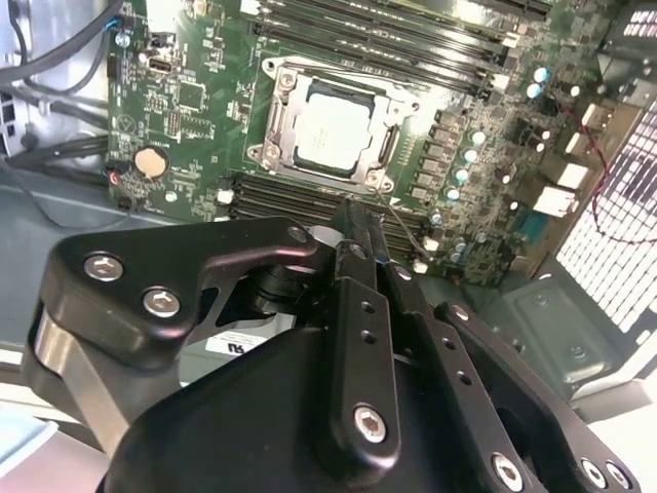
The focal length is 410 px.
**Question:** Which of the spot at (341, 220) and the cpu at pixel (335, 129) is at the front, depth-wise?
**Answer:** Should be the spot at (341, 220).

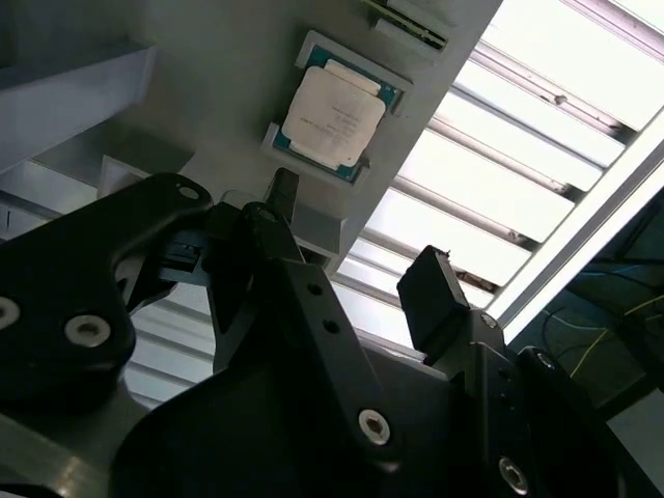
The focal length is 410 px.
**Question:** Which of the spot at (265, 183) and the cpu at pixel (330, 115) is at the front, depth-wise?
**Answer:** Should be the cpu at pixel (330, 115).

